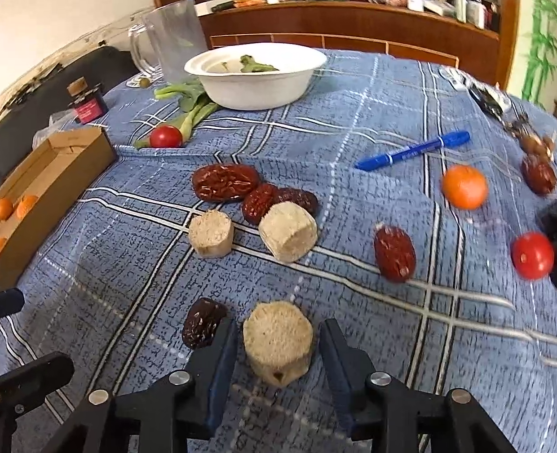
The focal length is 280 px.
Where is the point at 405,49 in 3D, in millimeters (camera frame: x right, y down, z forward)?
(347, -498, 589)

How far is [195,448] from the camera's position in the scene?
9.0cm

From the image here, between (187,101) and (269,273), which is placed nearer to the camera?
(269,273)

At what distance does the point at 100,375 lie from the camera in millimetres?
116

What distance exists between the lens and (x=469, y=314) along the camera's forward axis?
11.0cm

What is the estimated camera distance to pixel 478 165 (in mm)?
181

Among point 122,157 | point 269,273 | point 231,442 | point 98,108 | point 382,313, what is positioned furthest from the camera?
point 98,108

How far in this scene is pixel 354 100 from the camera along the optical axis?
0.269m

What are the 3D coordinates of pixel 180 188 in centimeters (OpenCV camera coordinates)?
(-7.8, -3.2, 20.9)

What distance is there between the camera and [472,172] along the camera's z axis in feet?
0.493

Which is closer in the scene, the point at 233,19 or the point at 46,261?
the point at 46,261

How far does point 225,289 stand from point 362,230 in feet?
0.283

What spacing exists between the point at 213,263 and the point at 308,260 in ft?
0.182

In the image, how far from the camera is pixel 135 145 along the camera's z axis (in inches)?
9.51

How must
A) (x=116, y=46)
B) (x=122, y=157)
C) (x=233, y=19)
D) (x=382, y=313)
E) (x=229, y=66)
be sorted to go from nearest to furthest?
(x=382, y=313) < (x=122, y=157) < (x=229, y=66) < (x=233, y=19) < (x=116, y=46)

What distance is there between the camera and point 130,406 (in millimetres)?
60

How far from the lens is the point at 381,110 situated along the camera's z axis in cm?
25.3

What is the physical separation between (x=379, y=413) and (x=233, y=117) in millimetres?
279

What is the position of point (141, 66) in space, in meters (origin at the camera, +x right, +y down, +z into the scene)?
(-0.223, -0.271, 0.361)

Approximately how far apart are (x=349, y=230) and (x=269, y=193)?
5.4 centimetres

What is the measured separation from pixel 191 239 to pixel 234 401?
92 mm

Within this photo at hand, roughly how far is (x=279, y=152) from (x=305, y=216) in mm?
96

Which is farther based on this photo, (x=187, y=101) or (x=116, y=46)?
(x=116, y=46)
